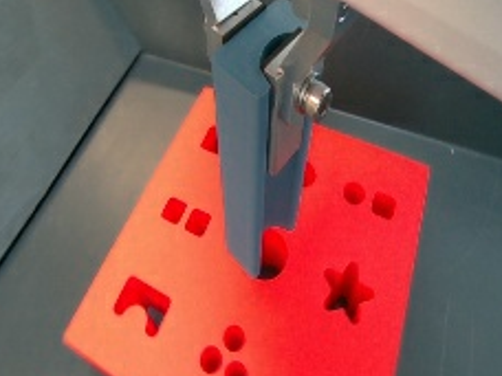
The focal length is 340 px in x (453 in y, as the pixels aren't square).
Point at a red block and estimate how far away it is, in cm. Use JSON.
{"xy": [287, 374], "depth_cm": 23.5}
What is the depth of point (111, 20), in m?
0.458
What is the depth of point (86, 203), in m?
0.374
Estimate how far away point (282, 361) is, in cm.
23.9
